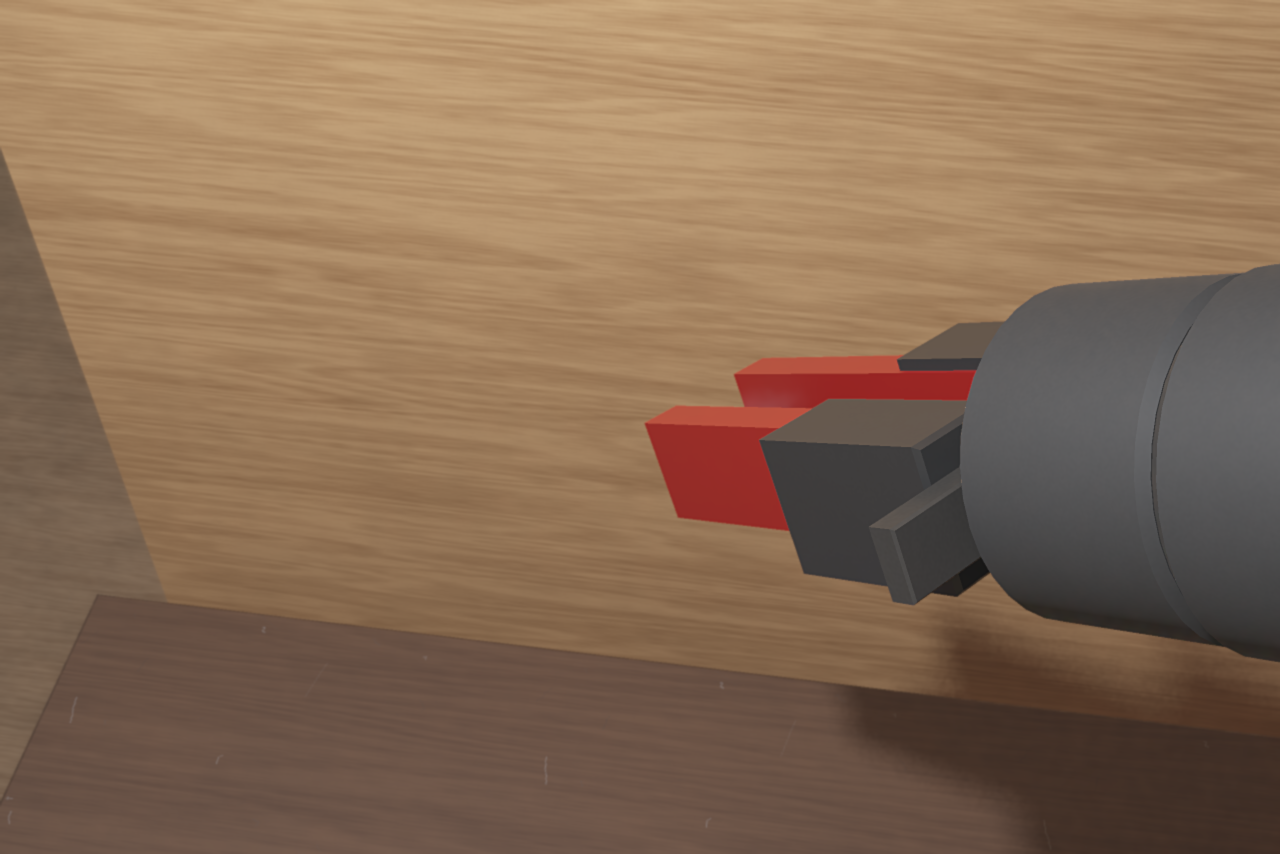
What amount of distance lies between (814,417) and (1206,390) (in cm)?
9.2

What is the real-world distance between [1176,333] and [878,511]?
0.066 m

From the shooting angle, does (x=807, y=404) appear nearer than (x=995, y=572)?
No

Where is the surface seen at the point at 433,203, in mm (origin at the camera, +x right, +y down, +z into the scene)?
(-68, -74, 514)

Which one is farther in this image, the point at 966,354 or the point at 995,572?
the point at 966,354

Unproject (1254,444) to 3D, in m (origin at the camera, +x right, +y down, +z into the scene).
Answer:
(0.086, 0.002, 0.217)

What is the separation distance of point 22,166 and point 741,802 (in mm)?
330

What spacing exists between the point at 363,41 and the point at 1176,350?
30.5cm

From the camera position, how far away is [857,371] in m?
0.334

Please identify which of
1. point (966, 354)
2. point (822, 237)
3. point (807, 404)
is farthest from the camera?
point (822, 237)

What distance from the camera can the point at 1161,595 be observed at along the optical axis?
0.787ft

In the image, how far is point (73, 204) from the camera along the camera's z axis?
0.538 meters

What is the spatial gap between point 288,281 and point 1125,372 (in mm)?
371

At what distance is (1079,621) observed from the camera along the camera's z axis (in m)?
0.268

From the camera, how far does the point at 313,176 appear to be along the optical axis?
20.20 inches

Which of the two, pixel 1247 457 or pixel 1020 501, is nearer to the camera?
pixel 1247 457

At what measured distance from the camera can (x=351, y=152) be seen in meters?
0.503

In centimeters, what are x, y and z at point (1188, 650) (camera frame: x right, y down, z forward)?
(22.2, 9.1, 63.2)

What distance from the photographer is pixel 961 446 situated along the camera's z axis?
263 millimetres

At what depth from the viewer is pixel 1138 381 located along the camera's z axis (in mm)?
237

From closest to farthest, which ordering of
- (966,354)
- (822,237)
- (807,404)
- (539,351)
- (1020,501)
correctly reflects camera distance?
(1020,501)
(966,354)
(807,404)
(822,237)
(539,351)

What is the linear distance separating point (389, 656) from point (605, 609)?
0.367ft

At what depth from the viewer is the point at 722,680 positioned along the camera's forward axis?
0.584m
